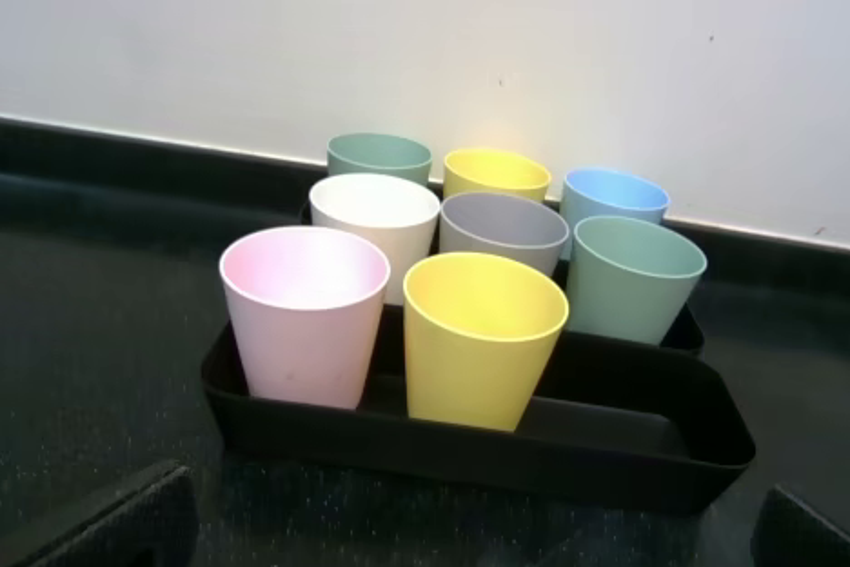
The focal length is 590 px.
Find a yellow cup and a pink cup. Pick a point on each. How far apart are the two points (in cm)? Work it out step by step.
Yellow cup: at (487, 311), depth: about 30.1 cm
Pink cup: at (306, 273), depth: about 30.1 cm
Offset across the image: about 9.5 cm
Depth offset = 30.1 - 30.1 = 0.0 cm
Total distance = sqrt(offset across the image^2 + depth offset^2) = sqrt(9.5^2 + 0.0^2) = 9.5 cm
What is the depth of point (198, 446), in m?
0.286
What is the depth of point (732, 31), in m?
0.409
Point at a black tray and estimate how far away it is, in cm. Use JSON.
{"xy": [636, 417], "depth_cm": 34.7}
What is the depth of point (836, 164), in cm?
45.2
